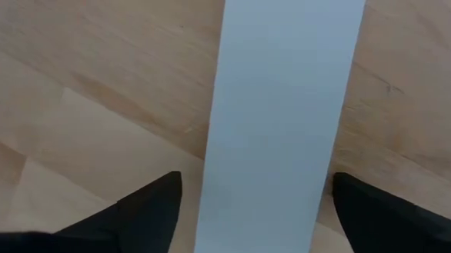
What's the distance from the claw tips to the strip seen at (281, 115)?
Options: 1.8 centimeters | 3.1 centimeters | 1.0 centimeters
3.1 centimeters
